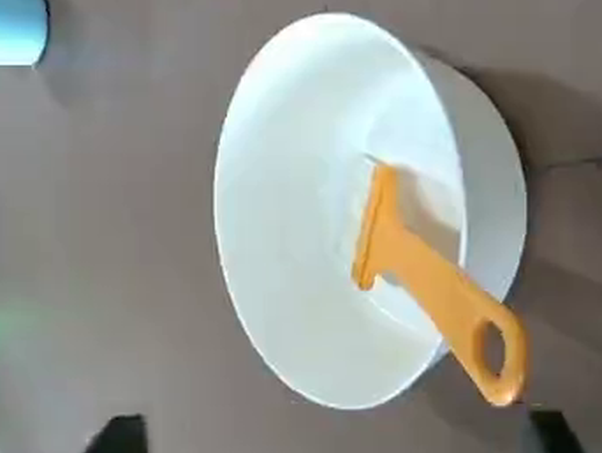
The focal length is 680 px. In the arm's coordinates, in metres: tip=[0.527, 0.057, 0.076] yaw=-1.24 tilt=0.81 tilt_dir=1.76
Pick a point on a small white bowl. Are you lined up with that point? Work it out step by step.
Small white bowl: pixel (293, 178)
Going straight down, the gripper lands at: (532, 355)
Offset right in the picture ~ -0.087 m
Offset up in the picture ~ 0.054 m
Picture right, in the arm's axes = (cos(yaw), sin(yaw)) = (cos(-1.24), sin(-1.24)) = (0.325, -0.946)
Picture up, in the arm's axes = (-sin(yaw), cos(yaw)) = (0.946, 0.325)
Move = offset right * picture right + offset up * picture up = -0.087 * (0.325, -0.946) + 0.054 * (0.946, 0.325) = (0.023, 0.100) m
Goal = tip + move = (0.527, 0.057) + (0.023, 0.100) = (0.550, 0.157) m
Distance to move = sqrt(0.023**2 + 0.100**2) = 0.103 m
Lined up (within 0.02 m)? 0.103 >= 0.02, so no
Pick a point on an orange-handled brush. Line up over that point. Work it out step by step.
Orange-handled brush: pixel (426, 279)
Going straight down, the gripper lands at: (532, 355)
Offset right in the picture ~ -0.002 m
Offset up in the picture ~ 0.029 m
Picture right, in the arm's axes = (cos(yaw), sin(yaw)) = (cos(-1.24), sin(-1.24)) = (0.325, -0.946)
Picture up, in the arm's axes = (-sin(yaw), cos(yaw)) = (0.946, 0.325)
Move = offset right * picture right + offset up * picture up = -0.002 * (0.325, -0.946) + 0.029 * (0.946, 0.325) = (0.027, 0.011) m
Goal = tip + move = (0.527, 0.057) + (0.027, 0.011) = (0.554, 0.068) m
Distance to move = sqrt(0.027**2 + 0.011**2) = 0.029 m
Lined up already (within 0.02 m)? 0.029 >= 0.02, so no
